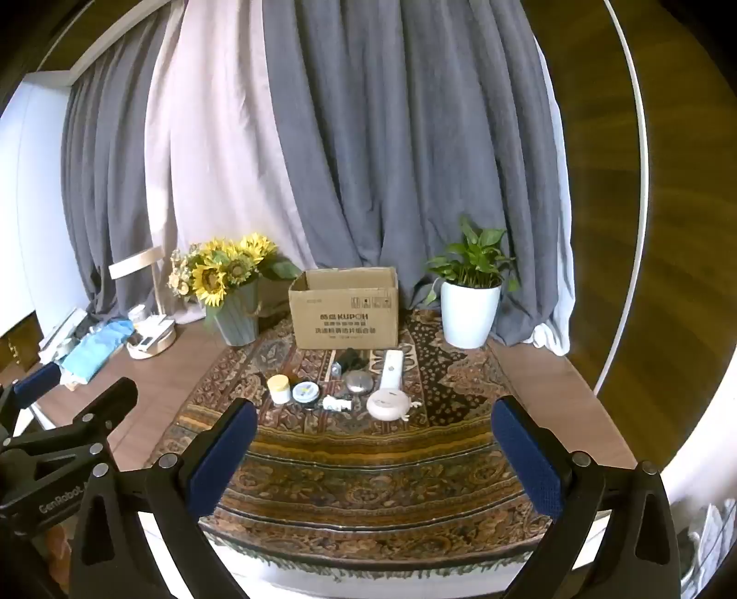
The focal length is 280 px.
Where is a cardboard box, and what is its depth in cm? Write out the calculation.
Location: (341, 308)
Edges: (290, 309), (398, 307)
Size in pixels = √((398 − 290)² + (309 − 307)²) = 108 px
True size ≈ 22.8 cm
Depth = focal length × true size / size in pixels = 280 × 22.8 / 108 = 59.1 cm
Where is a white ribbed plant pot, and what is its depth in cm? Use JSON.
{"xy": [469, 310], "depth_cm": 57.0}
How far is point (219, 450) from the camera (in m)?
0.070
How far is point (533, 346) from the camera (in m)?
0.608
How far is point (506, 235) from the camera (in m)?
0.572
